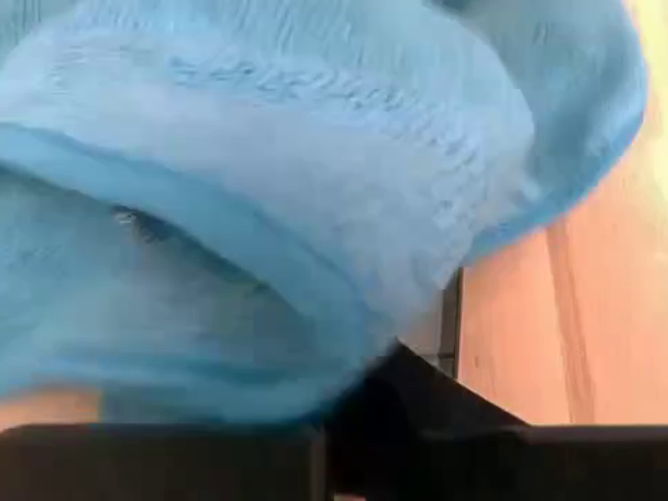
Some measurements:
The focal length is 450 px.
depth of point column 646, row 466
Give it in cm.
Answer:
3.7cm
depth of point column 209, row 277
Give it in cm.
Answer:
9.2cm
depth of point column 650, row 375
Give it in cm.
Answer:
10.7cm
depth of point column 433, row 395
Give it in cm.
Answer:
6.6cm
depth of point column 660, row 109
Give it in cm.
Answer:
12.7cm
depth of point column 476, row 323
Give it in cm.
Answer:
10.9cm
